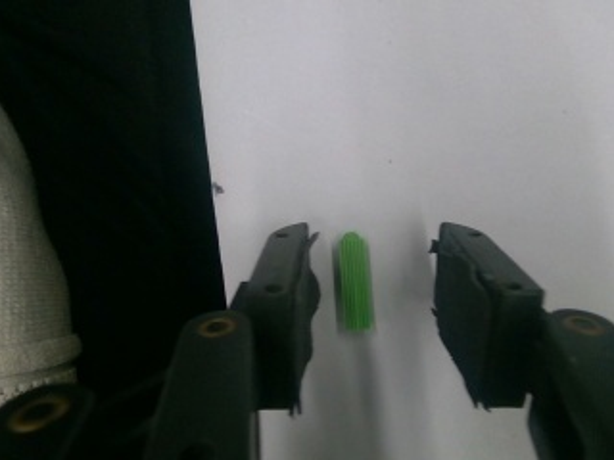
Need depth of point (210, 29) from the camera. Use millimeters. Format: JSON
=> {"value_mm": 120}
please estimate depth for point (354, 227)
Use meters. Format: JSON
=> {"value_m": 0.114}
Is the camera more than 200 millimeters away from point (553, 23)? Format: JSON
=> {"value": false}
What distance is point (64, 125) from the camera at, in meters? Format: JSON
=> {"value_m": 0.207}
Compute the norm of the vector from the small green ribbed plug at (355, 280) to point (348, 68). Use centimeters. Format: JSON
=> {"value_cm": 5.9}
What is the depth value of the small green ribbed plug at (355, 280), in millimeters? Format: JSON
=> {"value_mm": 108}
